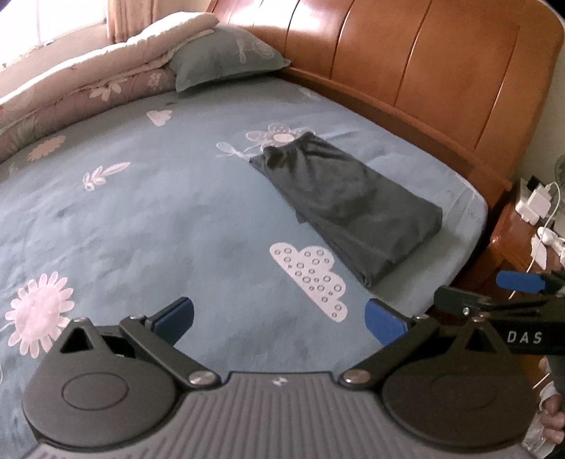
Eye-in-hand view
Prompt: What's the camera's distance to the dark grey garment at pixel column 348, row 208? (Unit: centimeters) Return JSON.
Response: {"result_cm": 37.4}

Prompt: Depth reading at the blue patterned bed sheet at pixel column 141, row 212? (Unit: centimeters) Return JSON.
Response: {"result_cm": 37.8}

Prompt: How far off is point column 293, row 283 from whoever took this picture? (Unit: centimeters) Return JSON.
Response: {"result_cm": 31.7}

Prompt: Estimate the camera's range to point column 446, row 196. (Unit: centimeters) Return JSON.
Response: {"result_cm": 44.8}

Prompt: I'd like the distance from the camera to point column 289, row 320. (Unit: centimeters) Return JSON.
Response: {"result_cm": 28.5}

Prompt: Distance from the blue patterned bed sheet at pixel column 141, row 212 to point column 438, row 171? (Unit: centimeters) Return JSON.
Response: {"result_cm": 61.2}

